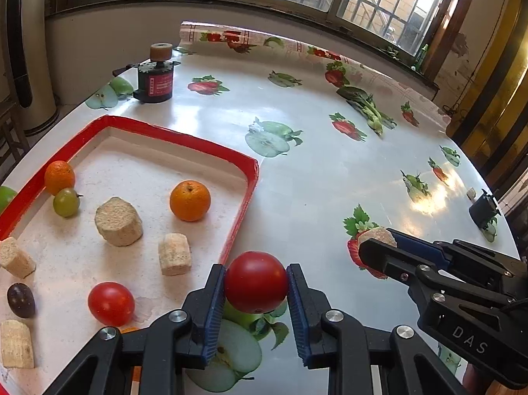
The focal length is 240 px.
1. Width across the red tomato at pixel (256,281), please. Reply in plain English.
For the red tomato at pixel (256,281), the width is 3.0 centimetres.
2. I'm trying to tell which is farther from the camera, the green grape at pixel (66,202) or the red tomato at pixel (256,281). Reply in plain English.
Out of the green grape at pixel (66,202) and the red tomato at pixel (256,281), the one further from the camera is the green grape.
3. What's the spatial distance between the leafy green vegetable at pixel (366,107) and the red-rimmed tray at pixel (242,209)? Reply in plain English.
The vector from the leafy green vegetable at pixel (366,107) to the red-rimmed tray at pixel (242,209) has a length of 43.8 centimetres.
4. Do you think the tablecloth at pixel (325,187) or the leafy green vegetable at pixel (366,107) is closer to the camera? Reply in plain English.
The tablecloth at pixel (325,187) and the leafy green vegetable at pixel (366,107) differ in depth, and the closer of them is the tablecloth.
